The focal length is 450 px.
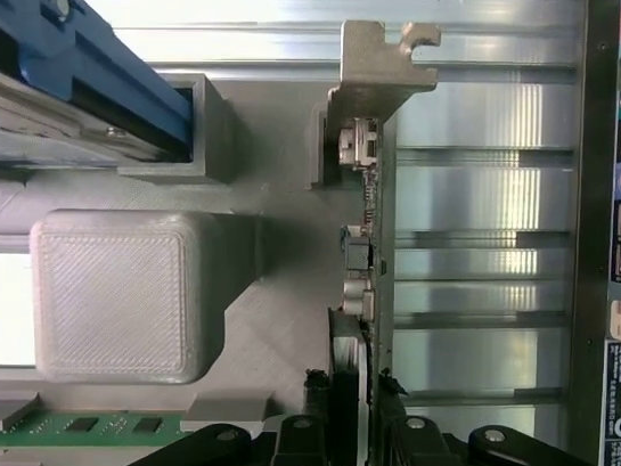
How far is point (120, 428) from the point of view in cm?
20.0

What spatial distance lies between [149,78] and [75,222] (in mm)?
78

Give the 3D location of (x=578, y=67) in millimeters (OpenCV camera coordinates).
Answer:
(123, -76, 202)

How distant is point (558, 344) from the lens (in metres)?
0.215

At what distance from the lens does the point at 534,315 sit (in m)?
0.215

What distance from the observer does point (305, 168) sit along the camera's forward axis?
0.210 metres

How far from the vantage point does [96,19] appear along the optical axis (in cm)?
10.4

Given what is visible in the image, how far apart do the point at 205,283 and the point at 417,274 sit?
161 mm

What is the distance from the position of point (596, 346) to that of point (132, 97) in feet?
0.704

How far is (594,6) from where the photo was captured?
193mm

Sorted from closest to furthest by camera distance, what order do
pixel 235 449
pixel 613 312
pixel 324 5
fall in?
pixel 235 449, pixel 613 312, pixel 324 5

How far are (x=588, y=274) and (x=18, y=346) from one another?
0.255 metres

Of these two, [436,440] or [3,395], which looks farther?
[3,395]

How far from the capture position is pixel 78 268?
7.0 centimetres

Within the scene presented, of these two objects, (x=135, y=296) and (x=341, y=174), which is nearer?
(x=135, y=296)

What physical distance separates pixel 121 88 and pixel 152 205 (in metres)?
0.099

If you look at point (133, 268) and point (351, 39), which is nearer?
point (133, 268)

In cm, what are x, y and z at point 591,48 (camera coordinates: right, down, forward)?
(12.4, -8.1, 19.4)

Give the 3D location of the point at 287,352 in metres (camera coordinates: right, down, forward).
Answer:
(-0.011, 0.057, 0.212)

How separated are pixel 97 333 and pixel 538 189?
20.7cm

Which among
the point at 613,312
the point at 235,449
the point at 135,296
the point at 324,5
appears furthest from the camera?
the point at 324,5

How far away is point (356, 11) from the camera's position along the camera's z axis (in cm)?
21.3

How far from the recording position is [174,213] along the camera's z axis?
72 mm
